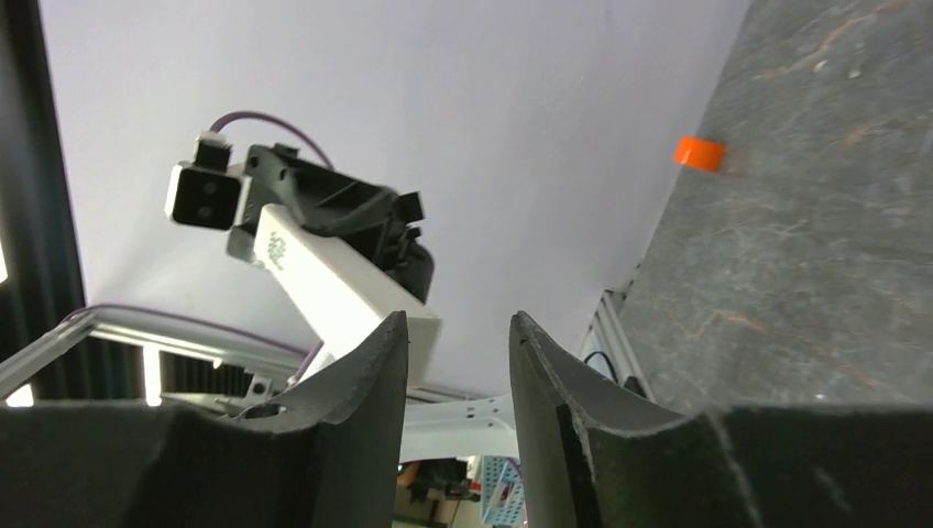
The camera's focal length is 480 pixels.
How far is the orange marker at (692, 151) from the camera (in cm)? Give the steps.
True size ≈ 5.3 cm
Edges: (676, 148), (723, 159)
Size in pixels = √((723 − 676)² + (159 − 148)²) = 48 px
Distance from the camera = focal length × true size ÷ size in pixels = 480 × 5.3 ÷ 48 = 53.0 cm
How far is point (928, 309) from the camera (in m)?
0.282
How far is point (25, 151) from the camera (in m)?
1.884
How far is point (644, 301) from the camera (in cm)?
66.1
